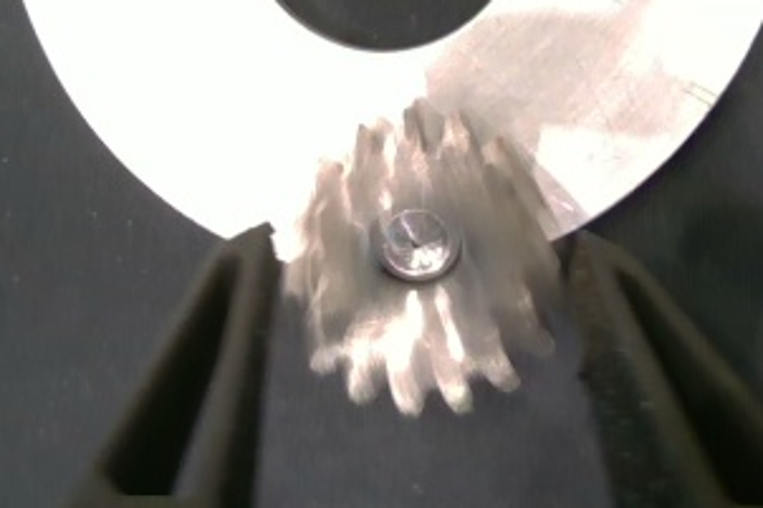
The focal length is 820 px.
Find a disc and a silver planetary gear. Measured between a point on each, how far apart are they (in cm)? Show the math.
Disc: pixel (587, 69), depth ≈ 14.9 cm
Silver planetary gear: pixel (423, 276), depth ≈ 12.2 cm
Gap across the image ≈ 5.0 cm
Depth gap = 14.9 - 12.2 = 2.7 cm
Total distance = sqrt(gap across the image^2 + depth gap^2) = sqrt(5.0^2 + 2.7^2) = 5.7 cm
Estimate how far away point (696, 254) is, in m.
0.164
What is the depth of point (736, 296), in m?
0.167
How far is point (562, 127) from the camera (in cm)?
15.2
